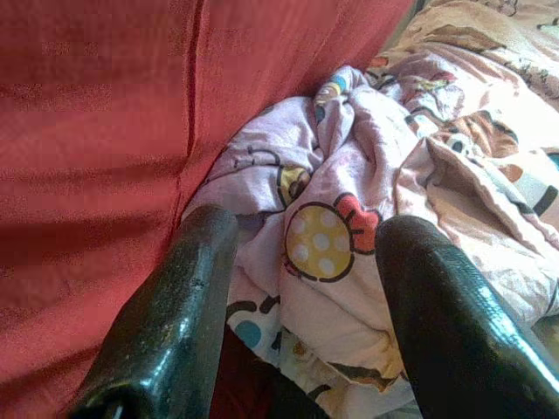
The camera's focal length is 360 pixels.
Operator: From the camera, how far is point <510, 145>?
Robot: 49.0 cm
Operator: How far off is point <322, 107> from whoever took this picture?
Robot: 43.1 cm
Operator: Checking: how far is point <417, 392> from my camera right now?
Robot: 7.7 cm
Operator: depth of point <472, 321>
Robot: 5.8 cm
